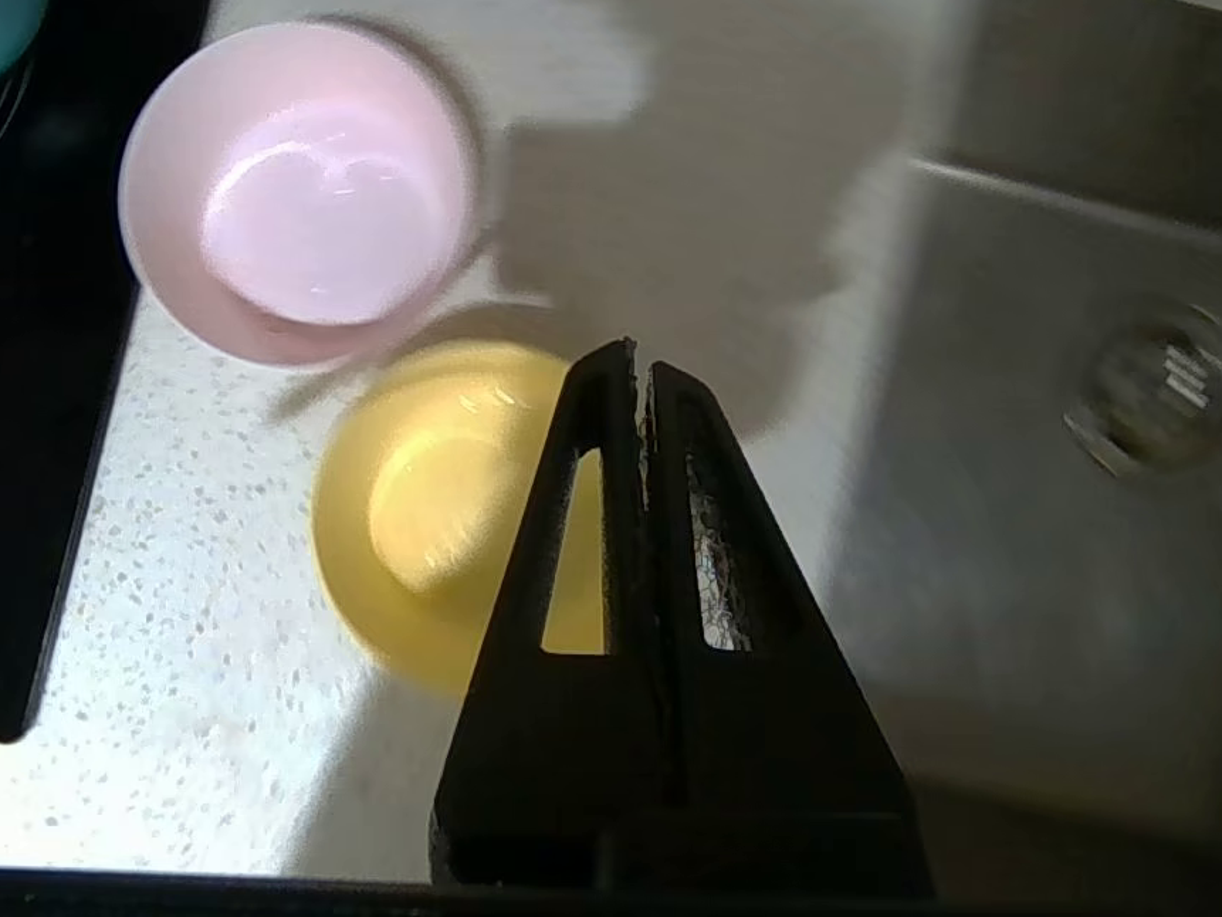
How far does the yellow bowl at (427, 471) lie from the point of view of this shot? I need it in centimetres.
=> 36.5 cm, roughly.
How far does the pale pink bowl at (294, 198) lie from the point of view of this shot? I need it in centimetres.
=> 36.5 cm, roughly.
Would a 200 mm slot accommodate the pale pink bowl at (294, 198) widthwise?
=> yes
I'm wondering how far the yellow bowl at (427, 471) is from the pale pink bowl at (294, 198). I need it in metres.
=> Close to 0.121 m.
